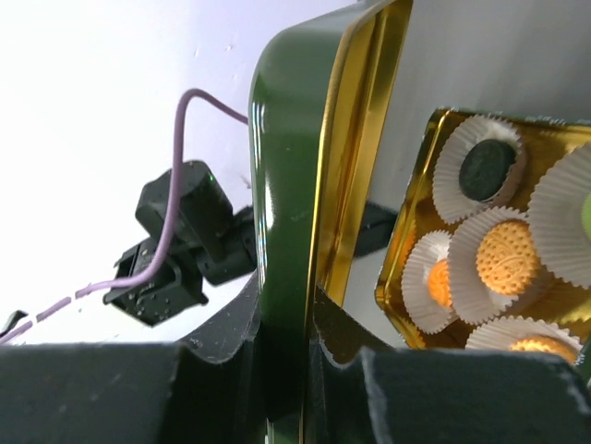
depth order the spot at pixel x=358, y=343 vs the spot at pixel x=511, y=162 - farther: spot at pixel x=511, y=162
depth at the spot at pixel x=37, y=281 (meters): 0.77
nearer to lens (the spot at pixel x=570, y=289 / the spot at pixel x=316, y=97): spot at pixel x=316, y=97
